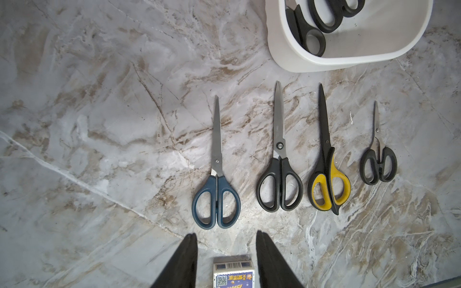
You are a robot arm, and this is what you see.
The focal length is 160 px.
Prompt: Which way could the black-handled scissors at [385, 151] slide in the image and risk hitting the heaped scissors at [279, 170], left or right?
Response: left

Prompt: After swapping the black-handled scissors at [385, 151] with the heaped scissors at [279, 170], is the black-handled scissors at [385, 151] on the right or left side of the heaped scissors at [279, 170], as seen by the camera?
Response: left

